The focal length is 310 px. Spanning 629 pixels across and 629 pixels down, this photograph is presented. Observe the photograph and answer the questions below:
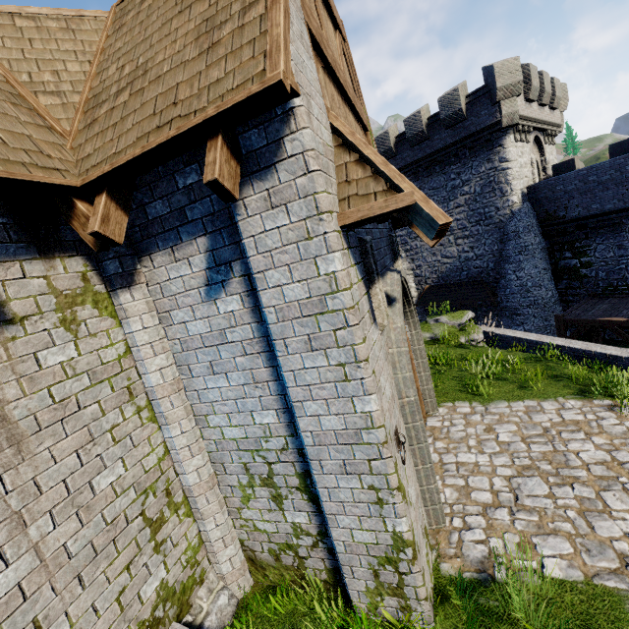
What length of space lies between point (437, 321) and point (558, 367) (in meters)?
5.08

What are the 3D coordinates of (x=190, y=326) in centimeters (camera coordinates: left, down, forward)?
(160, 16, 404)

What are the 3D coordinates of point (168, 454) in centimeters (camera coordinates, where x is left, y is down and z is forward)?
(203, 195, 437)

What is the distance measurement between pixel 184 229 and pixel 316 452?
3028 mm

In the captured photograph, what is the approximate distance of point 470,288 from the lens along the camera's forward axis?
2203 cm

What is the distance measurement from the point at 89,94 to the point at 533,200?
2288 centimetres

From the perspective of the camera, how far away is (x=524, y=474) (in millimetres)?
5516

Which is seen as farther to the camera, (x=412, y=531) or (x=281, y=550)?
(x=281, y=550)

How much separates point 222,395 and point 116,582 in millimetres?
2232

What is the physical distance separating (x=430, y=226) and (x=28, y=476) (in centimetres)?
438

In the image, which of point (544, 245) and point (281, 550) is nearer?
point (281, 550)

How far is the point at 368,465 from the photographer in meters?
3.44

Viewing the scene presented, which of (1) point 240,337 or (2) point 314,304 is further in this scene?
(1) point 240,337

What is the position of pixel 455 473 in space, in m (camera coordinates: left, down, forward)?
(-2.66, 3.00, 5.94)

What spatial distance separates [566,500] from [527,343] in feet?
25.0

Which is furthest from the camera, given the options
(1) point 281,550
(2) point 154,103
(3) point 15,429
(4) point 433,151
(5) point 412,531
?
(4) point 433,151

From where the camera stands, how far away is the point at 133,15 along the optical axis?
14.7 ft

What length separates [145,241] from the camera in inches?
155

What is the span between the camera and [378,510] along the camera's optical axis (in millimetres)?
3535

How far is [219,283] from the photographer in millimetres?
3732

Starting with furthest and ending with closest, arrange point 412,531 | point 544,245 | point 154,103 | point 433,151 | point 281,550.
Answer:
point 433,151 → point 544,245 → point 281,550 → point 412,531 → point 154,103

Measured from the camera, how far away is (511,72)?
663 inches

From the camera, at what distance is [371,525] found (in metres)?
3.62
